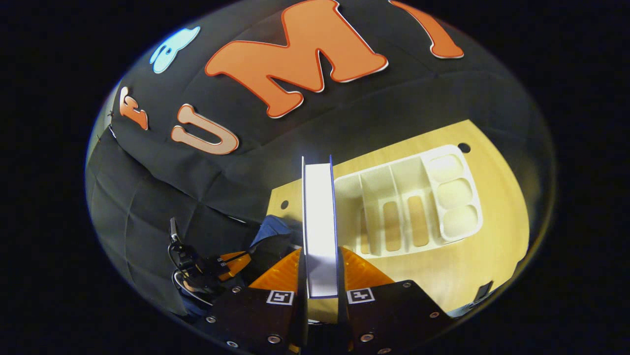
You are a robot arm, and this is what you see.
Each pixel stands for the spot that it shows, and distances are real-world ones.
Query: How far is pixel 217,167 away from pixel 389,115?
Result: 77.3 centimeters
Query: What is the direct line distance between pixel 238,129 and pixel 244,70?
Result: 24.3 centimeters
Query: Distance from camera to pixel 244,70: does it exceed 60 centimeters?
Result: no
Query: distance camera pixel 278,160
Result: 64.3 centimeters
